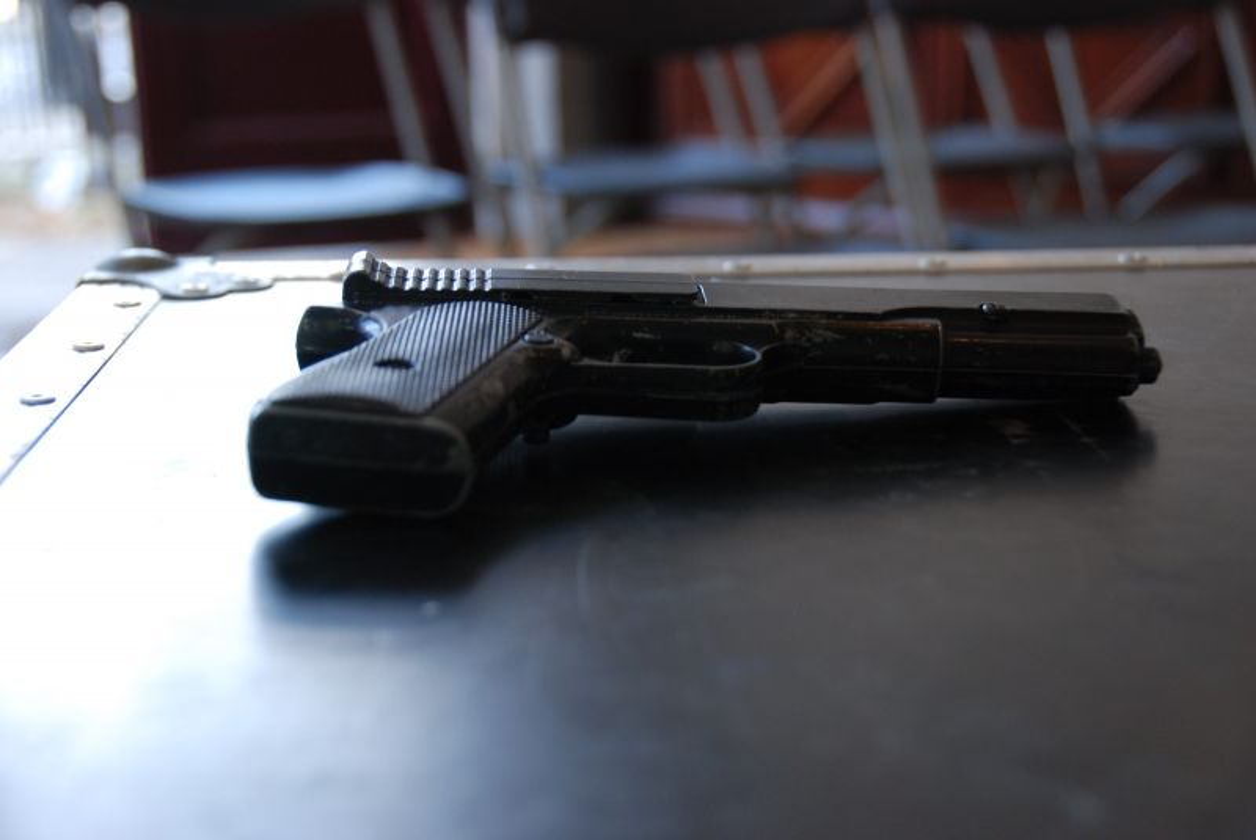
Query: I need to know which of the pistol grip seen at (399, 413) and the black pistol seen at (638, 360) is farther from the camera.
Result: the black pistol
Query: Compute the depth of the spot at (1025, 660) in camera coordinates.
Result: 37.5 cm
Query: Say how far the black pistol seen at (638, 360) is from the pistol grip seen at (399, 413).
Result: 9.6 cm
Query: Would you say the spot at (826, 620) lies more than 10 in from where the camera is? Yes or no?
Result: yes
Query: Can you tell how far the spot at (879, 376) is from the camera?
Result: 50.3 cm
